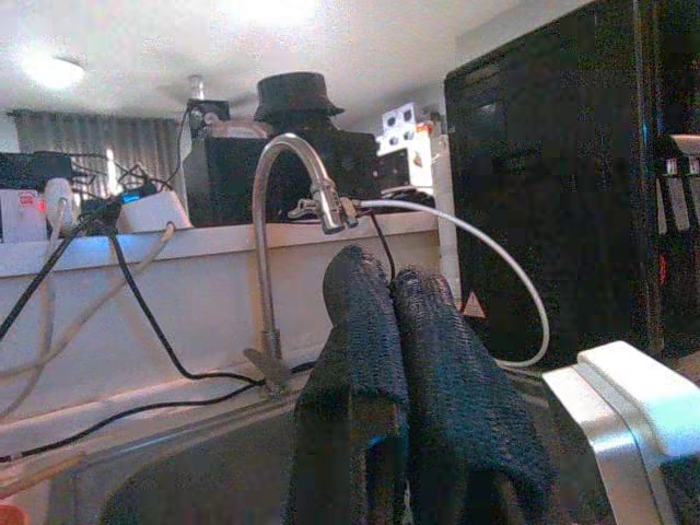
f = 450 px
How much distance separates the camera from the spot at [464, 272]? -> 69.9 cm
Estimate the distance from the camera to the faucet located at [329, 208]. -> 44.2 cm
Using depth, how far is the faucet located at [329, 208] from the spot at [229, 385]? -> 30.9 cm
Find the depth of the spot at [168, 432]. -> 51.0 cm
